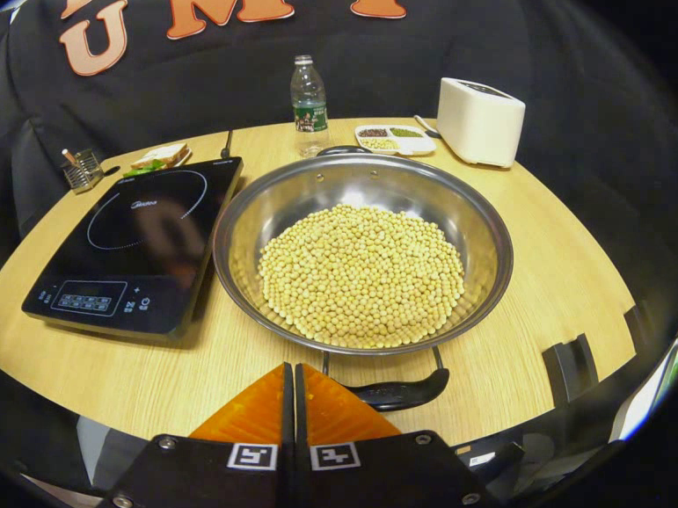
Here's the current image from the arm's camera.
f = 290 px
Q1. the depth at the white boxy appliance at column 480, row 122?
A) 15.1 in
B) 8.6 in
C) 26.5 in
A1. A) 15.1 in

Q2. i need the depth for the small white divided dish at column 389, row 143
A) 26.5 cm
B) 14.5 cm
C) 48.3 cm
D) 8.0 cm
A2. C) 48.3 cm

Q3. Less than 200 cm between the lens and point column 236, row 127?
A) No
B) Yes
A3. B) Yes

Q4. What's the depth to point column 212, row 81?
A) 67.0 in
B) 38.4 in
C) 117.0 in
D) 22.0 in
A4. D) 22.0 in

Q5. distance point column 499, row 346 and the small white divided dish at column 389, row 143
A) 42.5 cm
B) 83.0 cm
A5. A) 42.5 cm

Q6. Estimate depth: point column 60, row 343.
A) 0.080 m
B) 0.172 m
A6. B) 0.172 m

